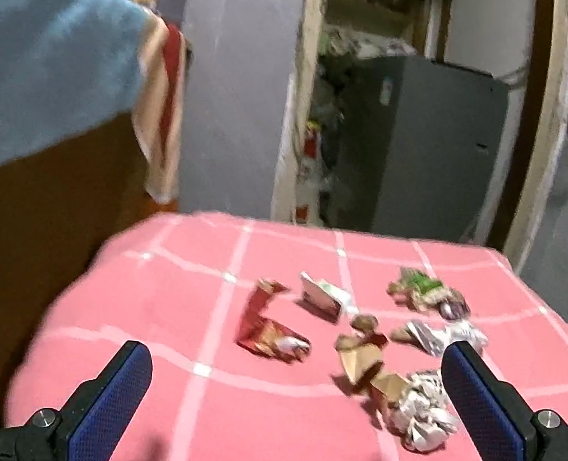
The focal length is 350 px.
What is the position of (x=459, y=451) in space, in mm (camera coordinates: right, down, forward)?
(101, 126, 148)

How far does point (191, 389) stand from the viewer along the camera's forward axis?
17.2cm

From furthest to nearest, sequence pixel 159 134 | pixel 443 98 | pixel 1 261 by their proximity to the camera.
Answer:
pixel 443 98
pixel 159 134
pixel 1 261

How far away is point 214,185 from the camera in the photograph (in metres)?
0.723

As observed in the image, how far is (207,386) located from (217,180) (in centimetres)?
58.3

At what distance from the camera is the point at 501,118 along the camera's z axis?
3.572 ft

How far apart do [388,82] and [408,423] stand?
1.150m

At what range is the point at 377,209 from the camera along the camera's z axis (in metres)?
1.163

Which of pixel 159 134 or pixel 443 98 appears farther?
pixel 443 98

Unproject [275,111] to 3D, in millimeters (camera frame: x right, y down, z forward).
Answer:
(-19, -243, 675)

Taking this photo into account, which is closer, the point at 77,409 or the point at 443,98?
the point at 77,409

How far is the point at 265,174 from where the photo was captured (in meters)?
0.728

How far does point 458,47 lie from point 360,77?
667mm

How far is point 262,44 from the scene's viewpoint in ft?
2.014

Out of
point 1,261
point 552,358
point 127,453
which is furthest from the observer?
point 552,358

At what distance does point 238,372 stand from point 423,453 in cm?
12.0

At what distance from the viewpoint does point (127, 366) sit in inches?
3.55

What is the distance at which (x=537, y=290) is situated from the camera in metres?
0.873

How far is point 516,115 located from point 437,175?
0.425 m

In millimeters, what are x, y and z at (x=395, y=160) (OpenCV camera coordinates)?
(371, -238, 1095)

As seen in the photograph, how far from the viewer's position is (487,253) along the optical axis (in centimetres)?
40.5

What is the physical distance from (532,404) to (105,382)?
262 millimetres

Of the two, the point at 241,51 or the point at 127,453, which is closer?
the point at 127,453
